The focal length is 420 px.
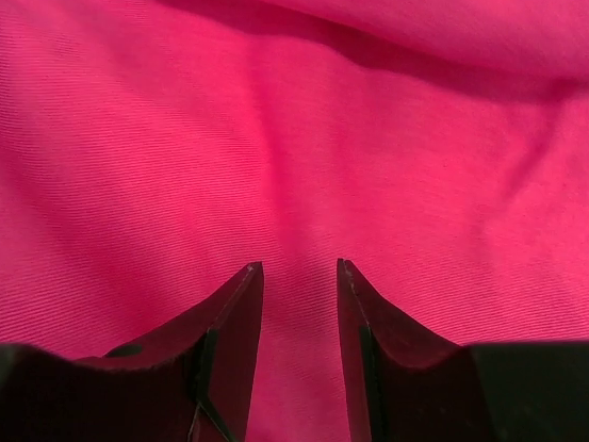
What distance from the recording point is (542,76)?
6.51 inches

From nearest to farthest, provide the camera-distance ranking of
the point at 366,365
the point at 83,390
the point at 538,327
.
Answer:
the point at 83,390
the point at 366,365
the point at 538,327

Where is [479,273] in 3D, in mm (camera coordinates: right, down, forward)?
(83, 23, 183)

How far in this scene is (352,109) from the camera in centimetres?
18.6

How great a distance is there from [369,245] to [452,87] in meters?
0.078

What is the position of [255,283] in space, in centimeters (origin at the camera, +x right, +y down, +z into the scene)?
(-1.2, 1.9, 12.9)

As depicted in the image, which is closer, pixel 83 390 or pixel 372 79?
pixel 83 390

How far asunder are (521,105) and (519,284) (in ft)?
0.255

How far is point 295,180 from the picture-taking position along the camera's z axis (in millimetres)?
182

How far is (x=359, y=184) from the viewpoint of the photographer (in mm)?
185

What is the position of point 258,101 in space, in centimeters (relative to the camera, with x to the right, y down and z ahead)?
(-1.6, -5.3, 18.9)

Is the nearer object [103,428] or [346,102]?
[103,428]

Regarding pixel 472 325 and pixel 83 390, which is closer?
pixel 83 390

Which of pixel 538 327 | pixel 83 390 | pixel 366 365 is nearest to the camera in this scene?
pixel 83 390

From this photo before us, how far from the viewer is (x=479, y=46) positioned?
0.159 m

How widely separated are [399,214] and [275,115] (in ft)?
0.233

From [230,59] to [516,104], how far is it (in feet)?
0.419

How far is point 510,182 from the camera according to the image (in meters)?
0.177

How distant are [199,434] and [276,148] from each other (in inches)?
5.23

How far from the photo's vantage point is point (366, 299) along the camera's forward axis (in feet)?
0.345

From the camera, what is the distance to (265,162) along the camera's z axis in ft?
0.604

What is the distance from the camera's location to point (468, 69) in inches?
7.03

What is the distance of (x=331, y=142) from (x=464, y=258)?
0.078 metres
